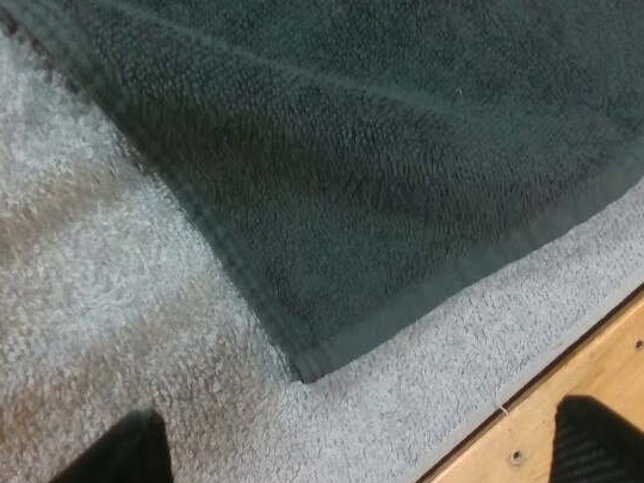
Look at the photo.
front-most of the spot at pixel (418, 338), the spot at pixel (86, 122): the spot at pixel (86, 122)
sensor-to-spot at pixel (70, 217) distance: 21.8 centimeters
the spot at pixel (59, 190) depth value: 21.7 centimeters
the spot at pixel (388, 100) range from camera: 24.6 centimeters
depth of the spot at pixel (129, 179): 22.3 centimeters
